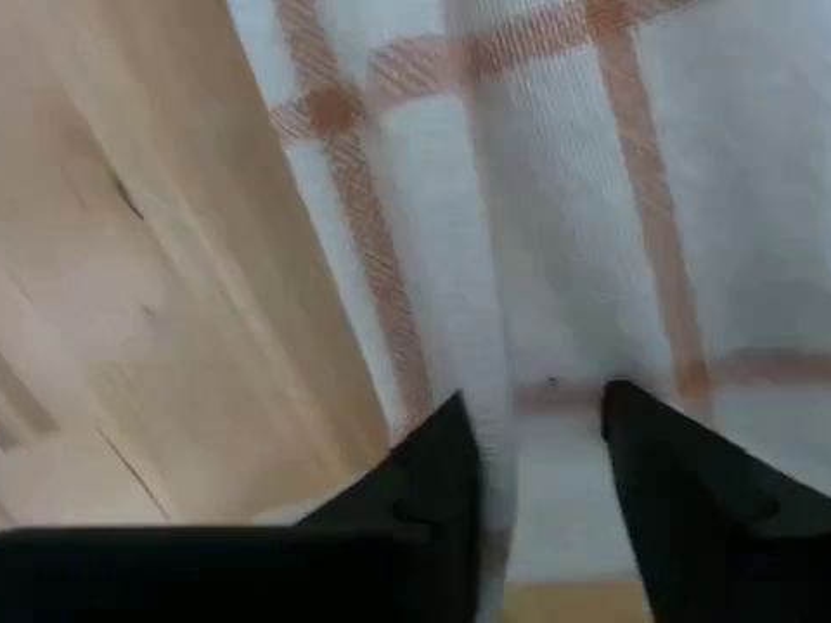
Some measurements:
the towel at x=530, y=390 distance from viewpoint: 0.11 meters
